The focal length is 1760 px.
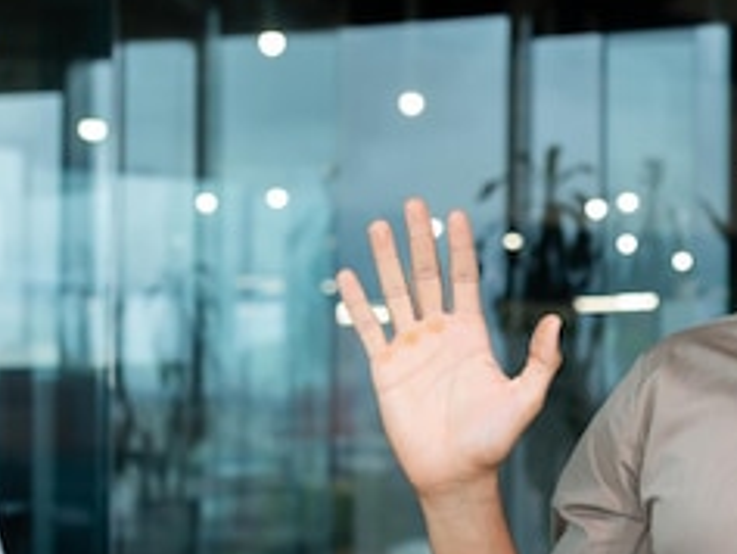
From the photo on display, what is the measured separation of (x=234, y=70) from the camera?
506 cm

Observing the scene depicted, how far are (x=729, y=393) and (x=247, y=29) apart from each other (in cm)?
345

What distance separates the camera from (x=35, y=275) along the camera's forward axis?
5036 mm

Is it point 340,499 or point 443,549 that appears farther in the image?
point 340,499

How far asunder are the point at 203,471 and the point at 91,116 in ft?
3.40

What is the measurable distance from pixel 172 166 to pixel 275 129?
306 mm

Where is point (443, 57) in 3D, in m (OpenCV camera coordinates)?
(0.21, -0.62, 5.06)

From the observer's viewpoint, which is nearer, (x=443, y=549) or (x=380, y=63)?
(x=443, y=549)

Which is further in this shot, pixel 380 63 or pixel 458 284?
pixel 380 63

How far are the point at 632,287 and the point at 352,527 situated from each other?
1.06 m

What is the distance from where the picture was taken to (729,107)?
465 centimetres

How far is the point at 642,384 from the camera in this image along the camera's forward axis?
1.88 meters

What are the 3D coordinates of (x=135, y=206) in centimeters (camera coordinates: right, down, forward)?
(-65, -19, 500)

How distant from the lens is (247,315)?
5.00 m

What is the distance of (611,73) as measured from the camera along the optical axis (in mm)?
4841

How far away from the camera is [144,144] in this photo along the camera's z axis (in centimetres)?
501

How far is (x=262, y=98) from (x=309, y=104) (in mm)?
132

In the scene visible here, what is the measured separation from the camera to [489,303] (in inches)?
191

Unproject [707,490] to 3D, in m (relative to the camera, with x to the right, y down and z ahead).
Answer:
(0.34, 0.21, 1.73)

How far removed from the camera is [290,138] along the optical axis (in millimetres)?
5033

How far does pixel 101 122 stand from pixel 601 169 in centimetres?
140
